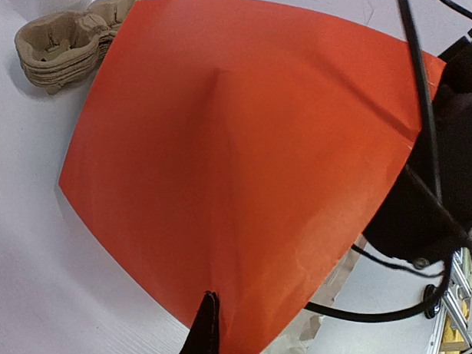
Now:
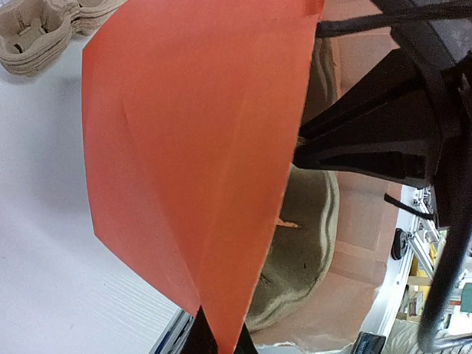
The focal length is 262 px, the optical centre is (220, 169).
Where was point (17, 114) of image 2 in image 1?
[32, 128]
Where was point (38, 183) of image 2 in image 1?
[41, 200]
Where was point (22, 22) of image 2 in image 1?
[52, 40]
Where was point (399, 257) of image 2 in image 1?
[432, 316]
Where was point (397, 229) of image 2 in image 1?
[429, 286]
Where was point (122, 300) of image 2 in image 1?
[116, 348]
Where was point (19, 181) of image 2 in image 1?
[20, 195]
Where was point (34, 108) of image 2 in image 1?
[50, 125]
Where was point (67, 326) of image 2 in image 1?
out of view
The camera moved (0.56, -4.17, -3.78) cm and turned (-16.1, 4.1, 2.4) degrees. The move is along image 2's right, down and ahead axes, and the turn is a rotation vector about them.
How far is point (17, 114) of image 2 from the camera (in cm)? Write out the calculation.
Match in image 1: (32, 128)
Lens distortion: too large to triangulate
Depth by eye ≈ 27.3 cm
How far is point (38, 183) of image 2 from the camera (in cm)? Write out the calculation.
Match in image 1: (41, 200)
Lens distortion: too large to triangulate
Depth by eye ≈ 27.6 cm
